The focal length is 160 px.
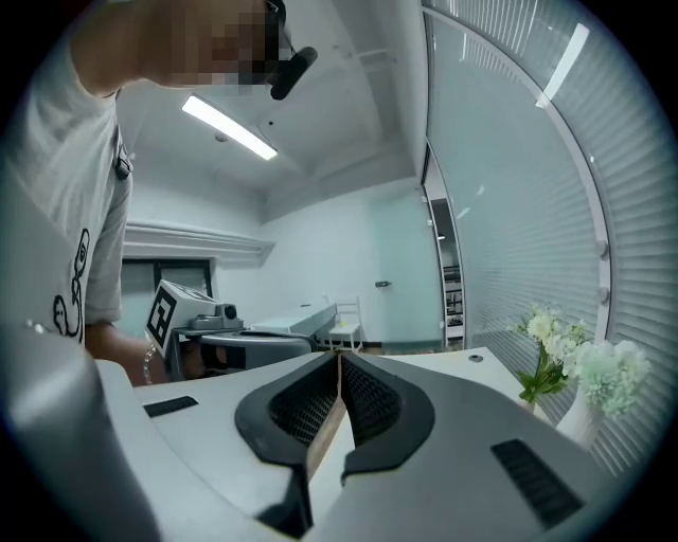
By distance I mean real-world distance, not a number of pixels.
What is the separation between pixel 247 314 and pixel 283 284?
851 mm

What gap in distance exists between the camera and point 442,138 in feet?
2.634

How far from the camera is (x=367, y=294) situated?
224.7 cm

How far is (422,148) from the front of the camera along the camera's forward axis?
1265mm

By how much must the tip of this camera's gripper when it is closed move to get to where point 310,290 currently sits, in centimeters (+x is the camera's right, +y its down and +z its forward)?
(-46.0, 24.1, 246.2)

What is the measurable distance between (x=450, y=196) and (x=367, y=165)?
1.656 metres

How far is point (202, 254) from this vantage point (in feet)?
6.507

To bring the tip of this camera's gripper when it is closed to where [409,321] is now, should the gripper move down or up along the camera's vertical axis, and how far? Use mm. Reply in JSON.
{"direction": "down", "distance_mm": 611}

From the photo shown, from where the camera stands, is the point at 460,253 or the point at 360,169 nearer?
the point at 460,253

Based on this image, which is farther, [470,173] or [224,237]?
[224,237]

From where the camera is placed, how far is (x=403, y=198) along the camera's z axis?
200.1cm

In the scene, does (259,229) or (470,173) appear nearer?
(470,173)

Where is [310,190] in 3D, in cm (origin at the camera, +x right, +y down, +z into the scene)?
(-49.4, -142.5, 255.2)

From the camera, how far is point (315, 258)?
2533 mm

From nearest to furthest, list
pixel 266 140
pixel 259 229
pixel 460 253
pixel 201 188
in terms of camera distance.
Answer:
pixel 460 253 < pixel 266 140 < pixel 201 188 < pixel 259 229

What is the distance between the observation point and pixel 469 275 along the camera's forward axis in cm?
91.8

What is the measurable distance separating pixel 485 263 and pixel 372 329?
5.922 ft

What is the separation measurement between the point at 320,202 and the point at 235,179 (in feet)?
5.365

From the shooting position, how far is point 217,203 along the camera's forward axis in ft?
6.906

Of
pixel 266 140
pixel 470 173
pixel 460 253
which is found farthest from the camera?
pixel 266 140

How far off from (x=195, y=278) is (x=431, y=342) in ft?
11.956

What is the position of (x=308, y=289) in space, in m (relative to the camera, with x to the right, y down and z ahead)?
(-0.505, 0.279, 2.582)

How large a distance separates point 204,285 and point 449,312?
390.6cm

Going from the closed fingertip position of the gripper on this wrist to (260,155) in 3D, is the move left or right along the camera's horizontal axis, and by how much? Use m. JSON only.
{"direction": "left", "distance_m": 0.936}

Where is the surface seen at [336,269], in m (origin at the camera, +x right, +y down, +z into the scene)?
(-0.049, -0.047, 2.404)

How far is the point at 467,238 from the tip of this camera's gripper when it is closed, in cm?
118.2

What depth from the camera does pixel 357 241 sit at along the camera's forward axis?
227.4cm
